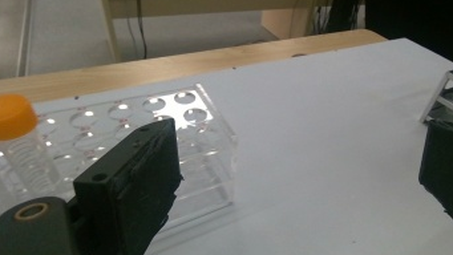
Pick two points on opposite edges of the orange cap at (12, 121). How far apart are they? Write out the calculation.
Real size: about 2.0 cm
Endpoints: (12, 94), (12, 138)
Apparent size = 138 - 94 = 44 px
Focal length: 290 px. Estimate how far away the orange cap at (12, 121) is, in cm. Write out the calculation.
Depth = focal length * real size / apparent size = 290 * 2.0 / 44 = 13.2 cm
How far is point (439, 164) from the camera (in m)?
0.091
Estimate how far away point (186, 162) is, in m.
0.189
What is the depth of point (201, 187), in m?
0.215
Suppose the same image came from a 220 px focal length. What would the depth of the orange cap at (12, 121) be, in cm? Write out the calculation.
Depth = focal length * real size / apparent size = 220 * 2.0 / 44 = 10.0 cm
